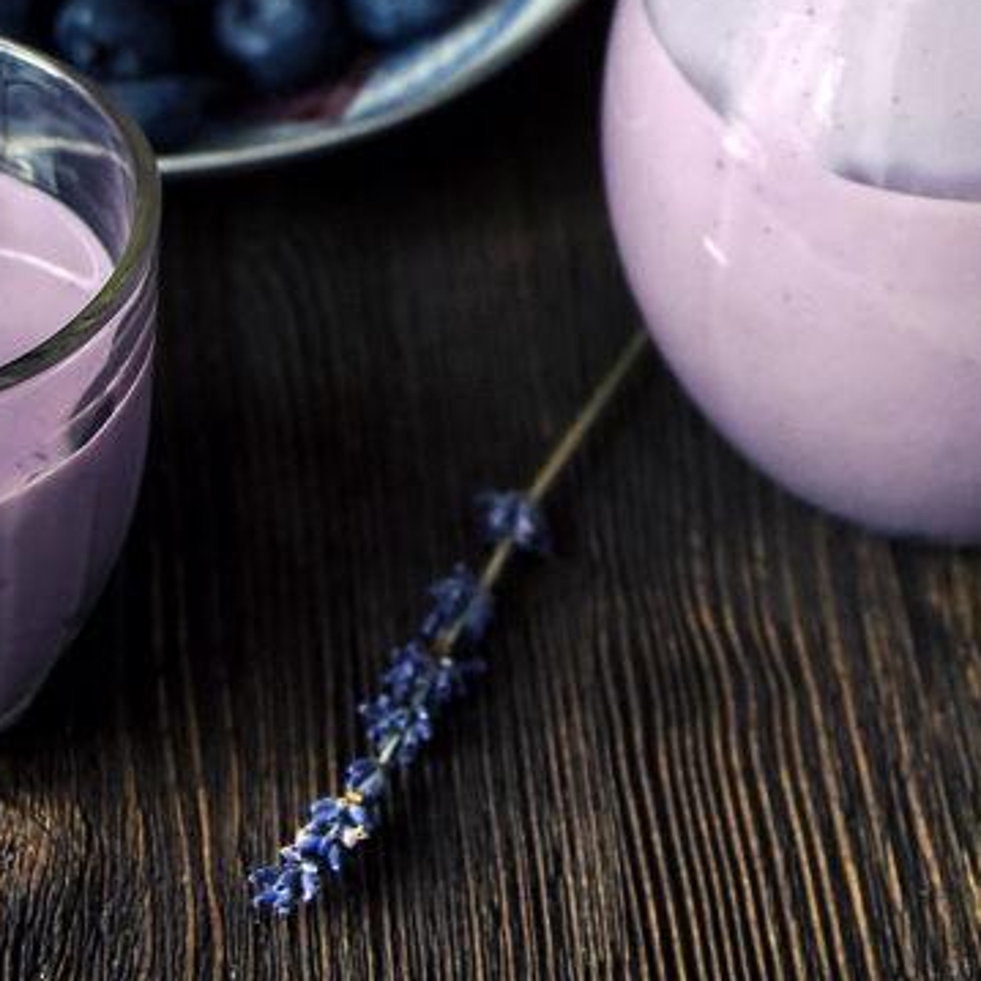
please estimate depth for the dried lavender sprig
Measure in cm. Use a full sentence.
The distance between the lens and the dried lavender sprig is 62.0 cm.
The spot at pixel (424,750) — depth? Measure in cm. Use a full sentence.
In camera coordinates, the spot at pixel (424,750) has a depth of 61.4 cm.
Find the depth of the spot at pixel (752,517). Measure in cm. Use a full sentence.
Relative to the camera, the spot at pixel (752,517) sits at a depth of 65.4 cm.
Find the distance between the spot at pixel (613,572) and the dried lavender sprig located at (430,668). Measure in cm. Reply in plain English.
Straight-line distance, the spot at pixel (613,572) to the dried lavender sprig located at (430,668): 3.5 cm.
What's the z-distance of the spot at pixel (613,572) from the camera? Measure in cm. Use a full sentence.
In camera coordinates, the spot at pixel (613,572) has a depth of 64.3 cm.
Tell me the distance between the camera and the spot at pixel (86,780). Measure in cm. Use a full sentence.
From the lens, the spot at pixel (86,780) is about 60.7 cm away.
